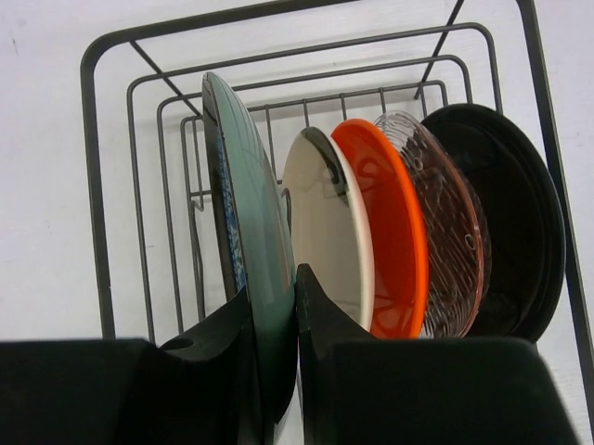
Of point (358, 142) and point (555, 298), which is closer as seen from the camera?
point (555, 298)

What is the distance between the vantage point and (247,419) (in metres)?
0.077

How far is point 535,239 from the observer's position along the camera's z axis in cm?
16.7

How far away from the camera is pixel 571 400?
0.281 metres

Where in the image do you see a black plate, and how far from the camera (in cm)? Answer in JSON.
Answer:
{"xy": [515, 223], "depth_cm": 17.6}

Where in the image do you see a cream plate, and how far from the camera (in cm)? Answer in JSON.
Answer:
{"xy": [325, 233], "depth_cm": 19.8}

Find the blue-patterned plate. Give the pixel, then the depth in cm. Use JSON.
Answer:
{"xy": [246, 205], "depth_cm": 11.2}

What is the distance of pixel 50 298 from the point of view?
1.059 feet

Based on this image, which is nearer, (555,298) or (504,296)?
(555,298)

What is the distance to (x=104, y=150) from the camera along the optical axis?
0.325 m

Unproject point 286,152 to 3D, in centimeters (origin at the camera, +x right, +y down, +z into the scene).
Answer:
(-1.0, -6.1, 30.9)

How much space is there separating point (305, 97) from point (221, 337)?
268mm

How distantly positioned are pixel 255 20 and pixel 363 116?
0.128 metres

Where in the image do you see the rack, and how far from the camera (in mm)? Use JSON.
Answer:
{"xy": [109, 185], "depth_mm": 323}

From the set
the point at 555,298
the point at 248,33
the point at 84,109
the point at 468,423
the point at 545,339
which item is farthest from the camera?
the point at 248,33

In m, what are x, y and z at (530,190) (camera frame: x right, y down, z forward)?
(0.106, -0.016, 0.167)

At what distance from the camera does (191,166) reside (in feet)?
1.041

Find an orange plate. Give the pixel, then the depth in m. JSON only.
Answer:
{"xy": [390, 233], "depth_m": 0.177}

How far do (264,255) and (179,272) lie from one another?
0.740 feet

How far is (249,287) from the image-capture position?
101 millimetres

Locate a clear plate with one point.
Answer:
(445, 223)

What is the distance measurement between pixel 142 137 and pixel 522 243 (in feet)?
0.981

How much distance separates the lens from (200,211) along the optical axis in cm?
31.5
